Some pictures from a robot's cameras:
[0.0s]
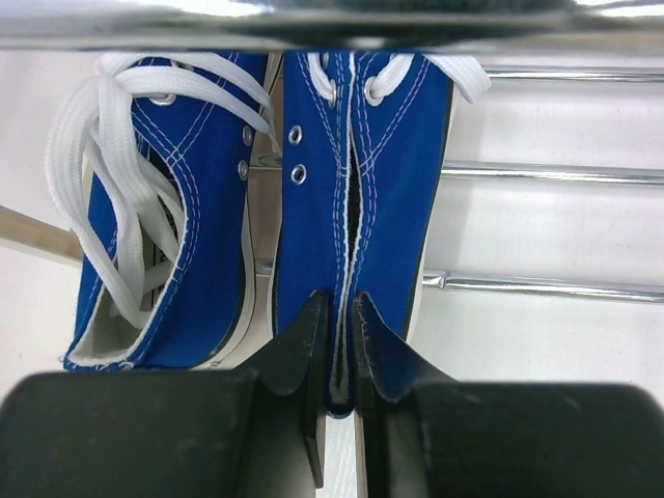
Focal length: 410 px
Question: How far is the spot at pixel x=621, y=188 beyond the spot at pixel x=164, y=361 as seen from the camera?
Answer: 74 millimetres

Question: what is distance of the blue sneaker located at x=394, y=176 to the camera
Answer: 154 millimetres

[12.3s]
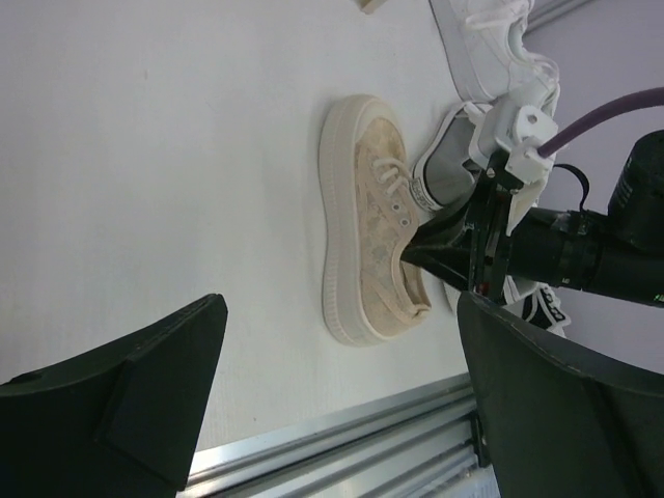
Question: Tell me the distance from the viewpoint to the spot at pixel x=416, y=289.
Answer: 363 millimetres

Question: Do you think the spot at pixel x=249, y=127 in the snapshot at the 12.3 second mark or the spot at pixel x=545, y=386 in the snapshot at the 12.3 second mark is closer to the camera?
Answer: The spot at pixel x=545, y=386 in the snapshot at the 12.3 second mark

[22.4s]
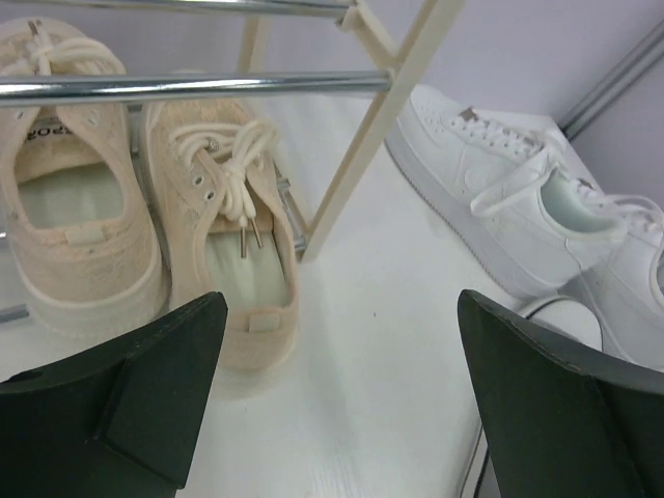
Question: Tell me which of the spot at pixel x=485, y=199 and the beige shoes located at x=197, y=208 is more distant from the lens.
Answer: The spot at pixel x=485, y=199

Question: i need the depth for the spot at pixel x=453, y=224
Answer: 440 millimetres

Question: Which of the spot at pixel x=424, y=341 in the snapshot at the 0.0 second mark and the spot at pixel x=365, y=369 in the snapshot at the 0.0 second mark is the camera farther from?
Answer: The spot at pixel x=424, y=341 in the snapshot at the 0.0 second mark

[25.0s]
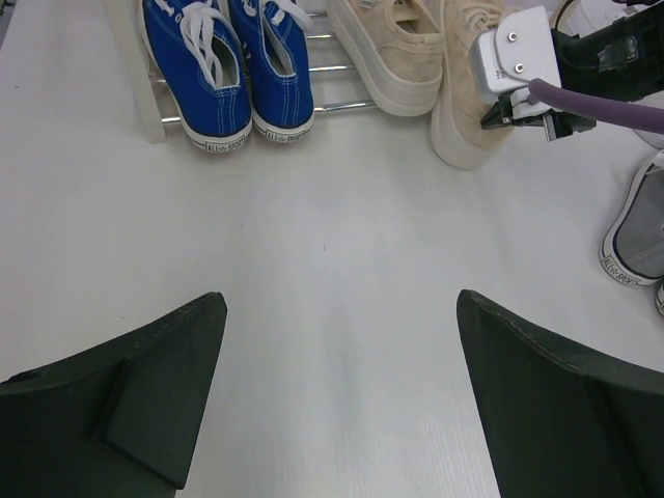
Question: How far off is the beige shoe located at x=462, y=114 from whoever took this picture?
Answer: 452 millimetres

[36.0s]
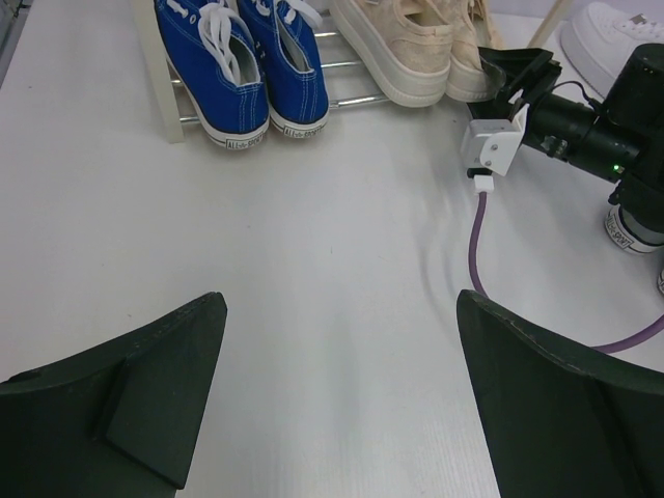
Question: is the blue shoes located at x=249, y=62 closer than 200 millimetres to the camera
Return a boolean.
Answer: False

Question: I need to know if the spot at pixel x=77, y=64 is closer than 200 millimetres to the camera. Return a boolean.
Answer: False

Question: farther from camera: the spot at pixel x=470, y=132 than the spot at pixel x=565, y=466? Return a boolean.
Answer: True

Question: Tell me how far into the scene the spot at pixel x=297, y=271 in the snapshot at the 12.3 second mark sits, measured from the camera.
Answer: 367 millimetres

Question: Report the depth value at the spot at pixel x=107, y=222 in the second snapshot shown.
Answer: 264 millimetres

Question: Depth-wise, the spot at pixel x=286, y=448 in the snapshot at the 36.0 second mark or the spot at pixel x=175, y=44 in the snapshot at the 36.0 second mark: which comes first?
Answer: The spot at pixel x=286, y=448 in the snapshot at the 36.0 second mark

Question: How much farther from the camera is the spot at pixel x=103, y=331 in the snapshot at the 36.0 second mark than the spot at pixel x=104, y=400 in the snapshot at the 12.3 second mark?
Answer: 270 millimetres

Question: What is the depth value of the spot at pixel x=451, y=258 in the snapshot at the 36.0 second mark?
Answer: 430 millimetres

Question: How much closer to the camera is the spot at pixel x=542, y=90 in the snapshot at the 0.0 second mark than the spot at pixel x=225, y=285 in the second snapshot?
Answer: 75 millimetres

